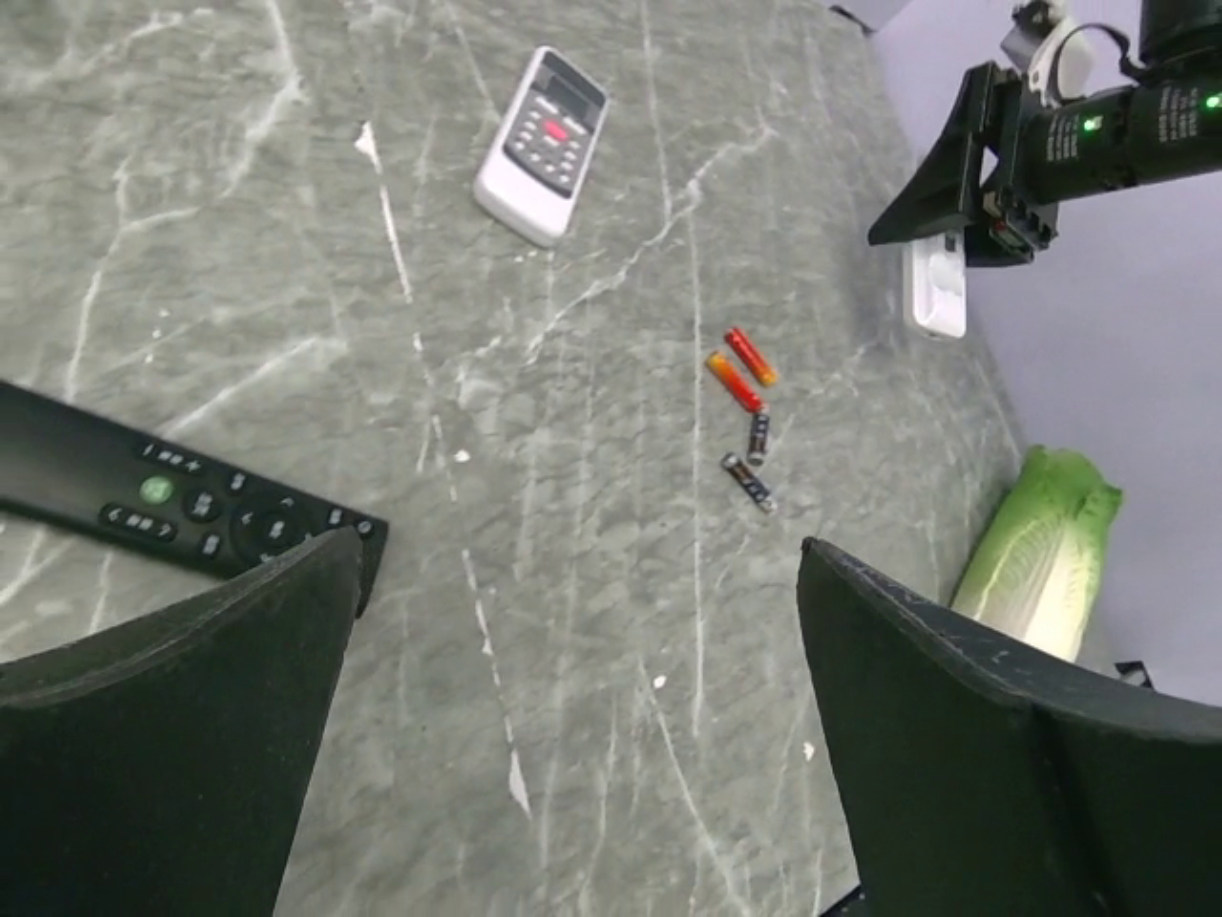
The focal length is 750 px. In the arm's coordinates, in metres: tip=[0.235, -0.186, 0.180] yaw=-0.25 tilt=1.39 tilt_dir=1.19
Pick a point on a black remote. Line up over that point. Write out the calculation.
Black remote: pixel (83, 472)
Spot straight below the gripper: (318, 674)
Gap right in the image ≈ -0.088 m
Gap up in the image ≈ 0.050 m
Image right, in the arm's axes = (cos(yaw), sin(yaw)) = (cos(-0.25), sin(-0.25)) = (0.969, -0.247)
Image up, in the arm's axes = (-sin(yaw), cos(yaw)) = (0.247, 0.969)
Move = gap right × image right + gap up × image up = -0.088 × (0.969, -0.247) + 0.050 × (0.247, 0.969) = (-0.073, 0.070) m
Target = tip + move = (0.235, -0.186) + (-0.073, 0.070) = (0.162, -0.116) m
Length of the move = √((-0.073)² + 0.070²) = 0.101 m
Already lined up (within 0.02 m)? 0.101 ≥ 0.02, so no
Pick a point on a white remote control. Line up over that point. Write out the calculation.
White remote control: pixel (531, 172)
Spot straight below the gripper: (318, 674)
Gap right in the image ≈ 0.055 m
Gap up in the image ≈ 0.265 m
Image right, in the arm's axes = (cos(yaw), sin(yaw)) = (cos(-0.25), sin(-0.25)) = (0.969, -0.247)
Image up, in the arm's axes = (-sin(yaw), cos(yaw)) = (0.247, 0.969)
Move = gap right × image right + gap up × image up = 0.055 × (0.969, -0.247) + 0.265 × (0.247, 0.969) = (0.119, 0.243) m
Target = tip + move = (0.235, -0.186) + (0.119, 0.243) = (0.354, 0.057) m
Length of the move = √(0.119² + 0.243²) = 0.271 m
Already lined up (within 0.02 m)? 0.271 ≥ 0.02, so no
